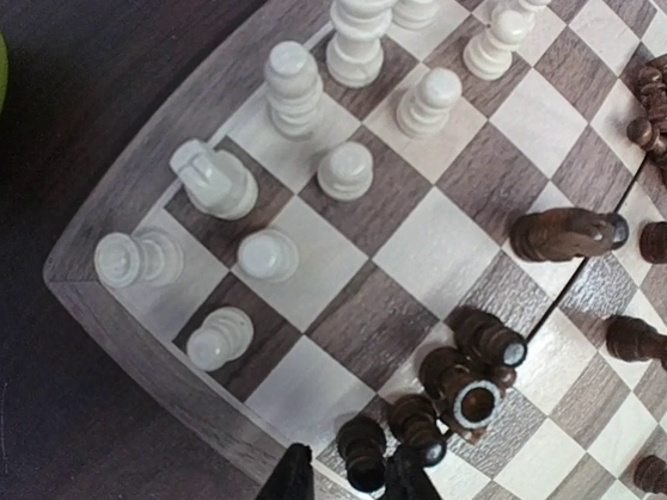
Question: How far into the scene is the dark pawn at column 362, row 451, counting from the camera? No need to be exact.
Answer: 104 mm

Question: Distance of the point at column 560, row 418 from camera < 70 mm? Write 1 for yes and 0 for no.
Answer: 0

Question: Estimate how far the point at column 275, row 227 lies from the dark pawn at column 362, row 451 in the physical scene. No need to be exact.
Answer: 71 mm

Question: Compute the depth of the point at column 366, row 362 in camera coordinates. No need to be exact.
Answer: 121 mm

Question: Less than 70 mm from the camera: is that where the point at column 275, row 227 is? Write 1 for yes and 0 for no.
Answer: 0

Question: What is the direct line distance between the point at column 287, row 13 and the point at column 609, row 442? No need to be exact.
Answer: 204 mm

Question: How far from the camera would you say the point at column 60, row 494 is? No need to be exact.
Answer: 142 mm

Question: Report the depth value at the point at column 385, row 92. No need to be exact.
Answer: 122 mm

